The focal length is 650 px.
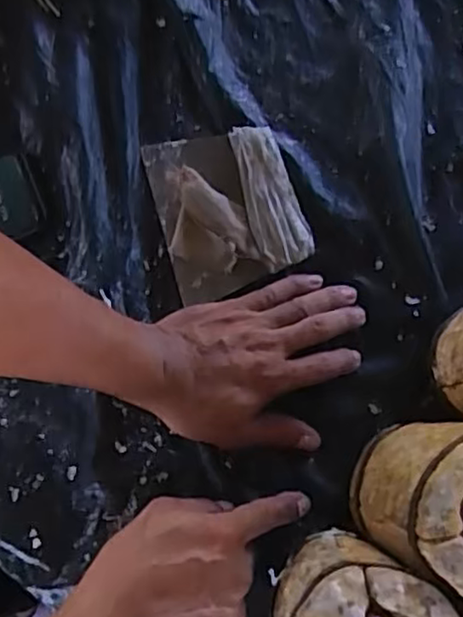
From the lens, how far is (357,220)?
509 millimetres

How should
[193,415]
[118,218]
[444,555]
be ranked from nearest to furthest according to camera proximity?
[444,555] → [193,415] → [118,218]

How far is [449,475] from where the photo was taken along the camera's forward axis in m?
0.331

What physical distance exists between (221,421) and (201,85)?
0.848 ft

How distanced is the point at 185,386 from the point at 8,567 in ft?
0.592

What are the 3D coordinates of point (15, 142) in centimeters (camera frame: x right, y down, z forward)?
(-17.6, -13.5, 50.8)

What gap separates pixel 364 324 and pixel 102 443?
0.214m

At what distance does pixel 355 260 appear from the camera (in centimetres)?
50.3

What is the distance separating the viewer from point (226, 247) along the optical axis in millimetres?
488

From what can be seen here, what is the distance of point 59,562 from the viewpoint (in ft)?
1.509

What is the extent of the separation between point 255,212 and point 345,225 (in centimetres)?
7.3

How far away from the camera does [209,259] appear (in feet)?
1.592

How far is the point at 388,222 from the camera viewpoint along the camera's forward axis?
50.4 centimetres

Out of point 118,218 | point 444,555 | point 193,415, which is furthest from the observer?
point 118,218

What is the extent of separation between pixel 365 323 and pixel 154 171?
20.2 centimetres

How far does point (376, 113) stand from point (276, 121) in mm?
80

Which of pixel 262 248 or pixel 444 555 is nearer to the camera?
pixel 444 555

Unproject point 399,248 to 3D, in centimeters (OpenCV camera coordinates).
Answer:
(12.9, -4.7, 50.3)

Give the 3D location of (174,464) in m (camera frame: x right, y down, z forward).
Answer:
(-0.041, 0.112, 0.476)

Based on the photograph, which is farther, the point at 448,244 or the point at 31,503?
the point at 448,244

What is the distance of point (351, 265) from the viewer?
0.503 meters

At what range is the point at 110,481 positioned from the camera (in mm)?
472
